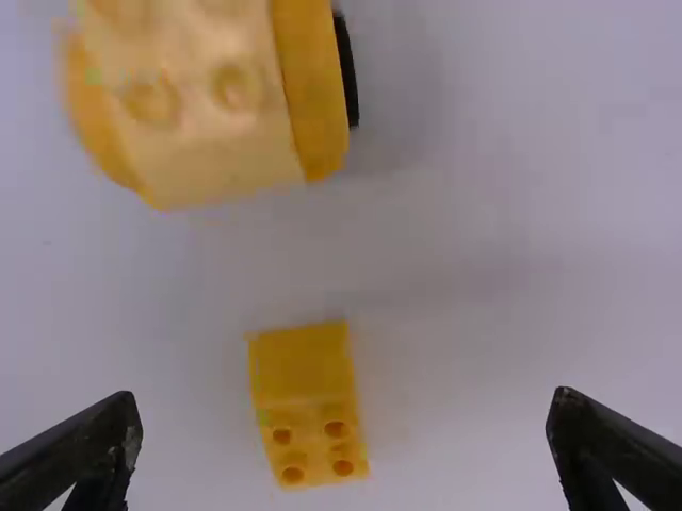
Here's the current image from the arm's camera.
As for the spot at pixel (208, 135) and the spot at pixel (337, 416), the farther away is the spot at pixel (337, 416).
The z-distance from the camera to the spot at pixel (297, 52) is 0.075 metres.
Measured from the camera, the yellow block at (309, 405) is 0.120 metres away.
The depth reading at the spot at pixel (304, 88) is 0.078 metres.
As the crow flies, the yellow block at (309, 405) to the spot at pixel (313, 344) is 0.019 metres.
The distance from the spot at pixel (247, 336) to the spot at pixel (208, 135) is 0.078 metres.
